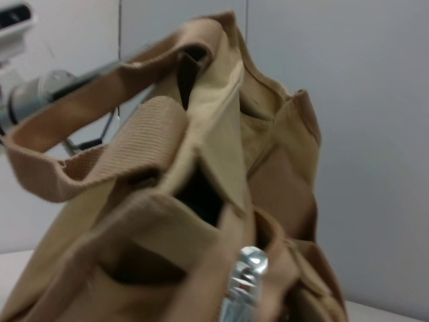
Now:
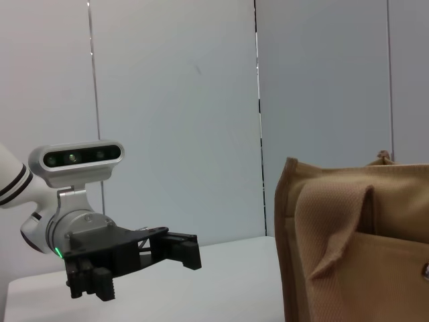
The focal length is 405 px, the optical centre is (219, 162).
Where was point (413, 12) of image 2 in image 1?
[270, 26]
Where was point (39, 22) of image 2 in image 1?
out of view
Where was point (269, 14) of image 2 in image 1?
[137, 11]
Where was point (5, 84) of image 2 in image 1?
out of view
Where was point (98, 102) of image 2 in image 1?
out of view
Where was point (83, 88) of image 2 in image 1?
out of view
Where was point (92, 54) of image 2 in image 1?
out of view
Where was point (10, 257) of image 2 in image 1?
out of view
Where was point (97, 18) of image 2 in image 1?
out of view
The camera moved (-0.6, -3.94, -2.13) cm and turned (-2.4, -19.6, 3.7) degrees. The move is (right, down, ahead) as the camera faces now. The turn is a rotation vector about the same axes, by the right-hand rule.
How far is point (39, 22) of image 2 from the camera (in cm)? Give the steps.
Match in image 1: out of view, so can't triangulate
Estimated depth ≈ 82.3 cm
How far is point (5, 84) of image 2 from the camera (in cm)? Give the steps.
Match in image 1: out of view, so can't triangulate
Estimated depth ≈ 80.1 cm
